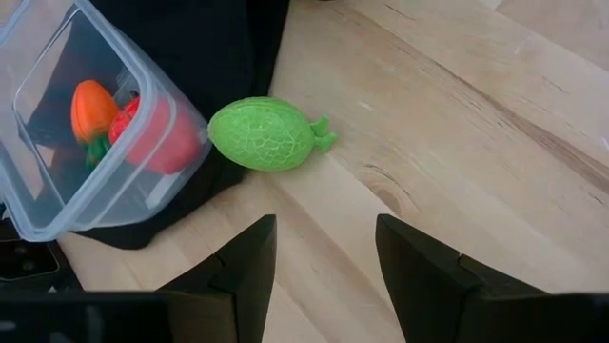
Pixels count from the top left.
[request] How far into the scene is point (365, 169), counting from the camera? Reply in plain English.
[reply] Along the camera's viewing axis, point (365, 169) is 21.0 cm out.
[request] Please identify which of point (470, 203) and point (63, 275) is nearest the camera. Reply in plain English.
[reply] Of point (470, 203) and point (63, 275), the one in front from the camera's view is point (470, 203).
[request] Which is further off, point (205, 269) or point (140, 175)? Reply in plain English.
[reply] Of point (205, 269) and point (140, 175), the more distant from the viewpoint is point (140, 175).
